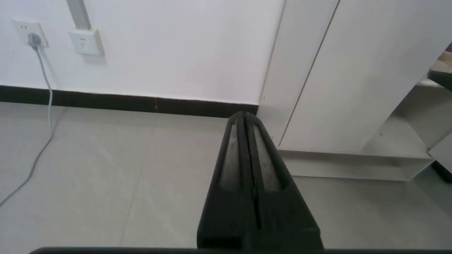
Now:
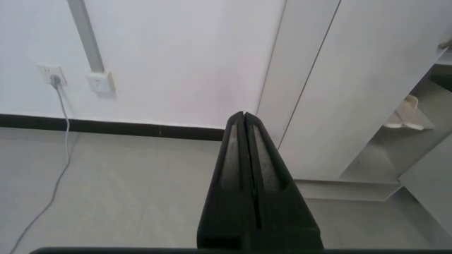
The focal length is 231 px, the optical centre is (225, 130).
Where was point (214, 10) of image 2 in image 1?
out of view
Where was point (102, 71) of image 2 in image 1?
[88, 28]
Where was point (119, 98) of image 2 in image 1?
[108, 64]
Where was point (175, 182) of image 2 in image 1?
[173, 159]
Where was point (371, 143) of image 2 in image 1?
[391, 117]
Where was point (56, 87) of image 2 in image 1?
[36, 49]
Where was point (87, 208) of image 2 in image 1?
[69, 187]
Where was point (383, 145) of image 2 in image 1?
[407, 119]
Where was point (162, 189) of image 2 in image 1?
[157, 167]
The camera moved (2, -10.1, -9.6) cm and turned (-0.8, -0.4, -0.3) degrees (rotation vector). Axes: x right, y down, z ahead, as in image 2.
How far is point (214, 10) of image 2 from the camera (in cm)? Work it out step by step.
Same point in image 1: out of view, so can't triangulate
Estimated depth ≈ 59.4 cm
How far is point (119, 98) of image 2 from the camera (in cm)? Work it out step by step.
Same point in image 1: (108, 64)
Lens distortion: small
With the camera's turn undone = (108, 64) rotated by (0.8, 0.4, 0.3) degrees = (110, 60)
Disparity in y = 60 - 98 = -38 px
Pixels from centre = 60 - 130 = -70 px
Depth = (focal length · move down - pixels from centre · move ahead) / disparity = (231 · (-10.1) - (-70) · (-9.6)) / (-38) = (-2333.1 - 672) / (-38) = -3005.1 / (-38) = 79.1 cm
